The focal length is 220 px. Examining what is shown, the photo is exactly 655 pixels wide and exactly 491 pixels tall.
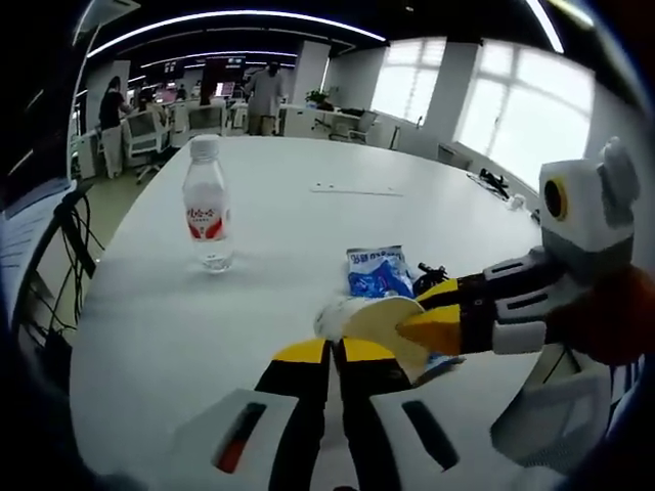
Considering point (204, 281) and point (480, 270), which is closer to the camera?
point (204, 281)

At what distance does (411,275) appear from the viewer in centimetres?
32.5

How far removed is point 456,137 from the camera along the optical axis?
236.9 cm

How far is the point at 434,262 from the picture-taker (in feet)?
1.269

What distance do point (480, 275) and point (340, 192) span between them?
0.438m

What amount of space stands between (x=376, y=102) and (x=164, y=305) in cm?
499.4

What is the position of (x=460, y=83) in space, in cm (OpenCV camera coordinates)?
(174.3, -220.7, 198.4)

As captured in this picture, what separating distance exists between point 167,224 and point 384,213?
1.534 feet

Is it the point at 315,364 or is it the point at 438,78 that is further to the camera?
the point at 438,78

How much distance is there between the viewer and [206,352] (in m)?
0.180

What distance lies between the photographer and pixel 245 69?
2.109 metres

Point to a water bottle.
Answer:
[207, 205]

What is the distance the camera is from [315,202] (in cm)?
47.2

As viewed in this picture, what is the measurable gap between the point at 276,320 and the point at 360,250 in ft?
0.541

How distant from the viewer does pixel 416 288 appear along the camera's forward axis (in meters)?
0.296

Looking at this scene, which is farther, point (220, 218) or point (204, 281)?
point (204, 281)

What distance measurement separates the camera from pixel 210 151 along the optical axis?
0.580ft

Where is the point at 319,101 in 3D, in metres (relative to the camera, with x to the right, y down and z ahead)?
(-0.235, -2.367, 3.068)

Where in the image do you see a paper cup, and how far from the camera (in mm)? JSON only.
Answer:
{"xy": [374, 322], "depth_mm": 116}
